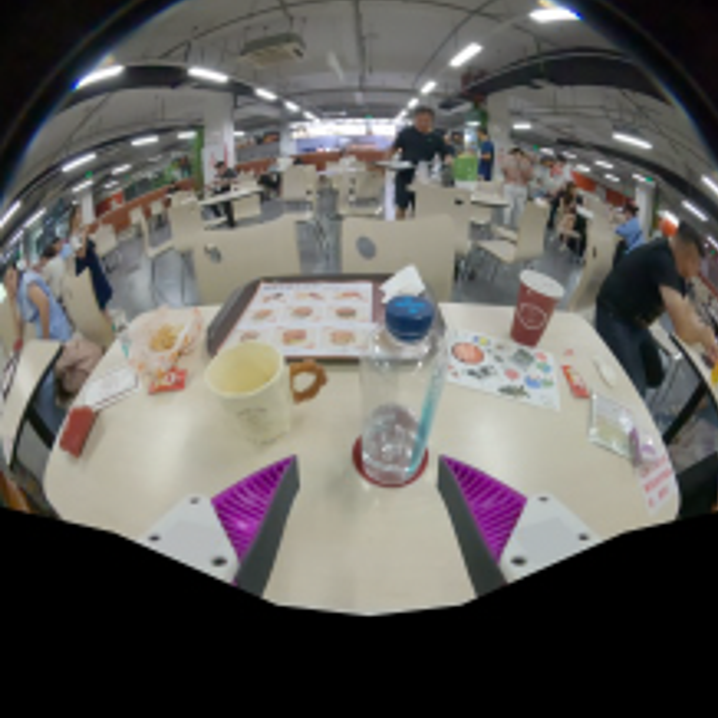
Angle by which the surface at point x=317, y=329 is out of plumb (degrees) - 89 degrees
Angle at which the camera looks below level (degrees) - 42 degrees
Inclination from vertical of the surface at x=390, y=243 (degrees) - 14 degrees
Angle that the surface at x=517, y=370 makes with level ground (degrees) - 1 degree
